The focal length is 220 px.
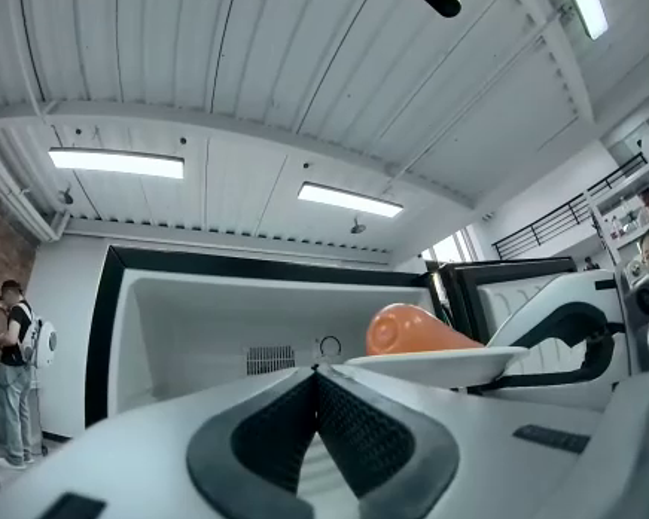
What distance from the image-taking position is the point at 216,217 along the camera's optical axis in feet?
8.976

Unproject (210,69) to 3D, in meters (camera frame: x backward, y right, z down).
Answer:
(-1.147, -0.758, -1.305)

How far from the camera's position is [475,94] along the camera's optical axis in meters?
1.494

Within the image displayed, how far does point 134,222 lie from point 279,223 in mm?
2068

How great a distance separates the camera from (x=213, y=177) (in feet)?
6.852

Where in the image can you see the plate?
(436, 360)

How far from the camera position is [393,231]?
3.720 meters

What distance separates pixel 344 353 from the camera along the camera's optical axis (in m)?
0.434

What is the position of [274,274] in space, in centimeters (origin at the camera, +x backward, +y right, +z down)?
(-22.7, -5.1, 1.5)

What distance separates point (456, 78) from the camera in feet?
4.530

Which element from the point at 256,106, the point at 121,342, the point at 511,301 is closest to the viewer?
the point at 121,342

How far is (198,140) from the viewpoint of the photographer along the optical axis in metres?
1.646

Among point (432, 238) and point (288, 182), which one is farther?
point (432, 238)

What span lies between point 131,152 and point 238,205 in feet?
4.577

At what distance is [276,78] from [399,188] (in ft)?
5.638

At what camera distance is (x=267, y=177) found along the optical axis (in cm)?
221.8

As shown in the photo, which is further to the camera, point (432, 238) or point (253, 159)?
point (432, 238)

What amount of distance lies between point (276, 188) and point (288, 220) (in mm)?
697
